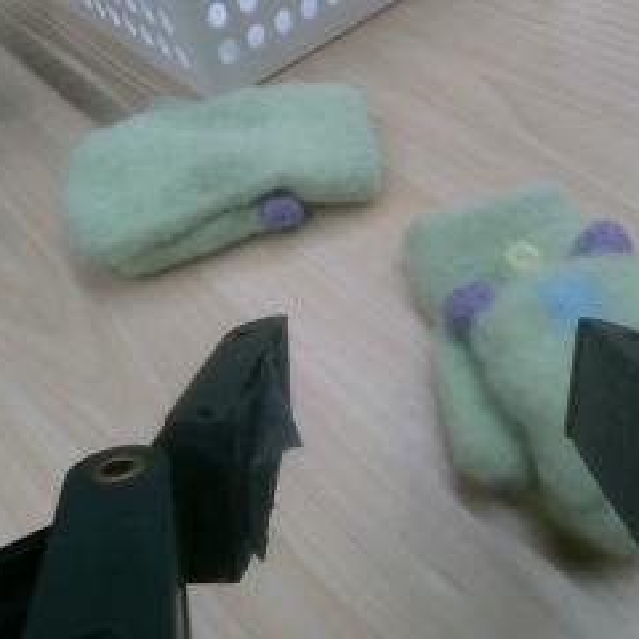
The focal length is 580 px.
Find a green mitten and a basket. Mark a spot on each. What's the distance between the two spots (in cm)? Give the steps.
Green mitten: pixel (203, 174), depth ~ 19.7 cm
Basket: pixel (222, 43), depth ~ 23.8 cm
Difference in the image plane ~ 6.5 cm
Depth difference = 23.8 - 19.7 = 4.1 cm
Distance = sqrt(difference in the image plane**2 + depth difference**2) = sqrt(6.5**2 + 4.1**2) = 7.7 cm
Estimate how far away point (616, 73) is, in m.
0.245
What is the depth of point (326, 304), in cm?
19.0
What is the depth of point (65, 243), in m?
0.220
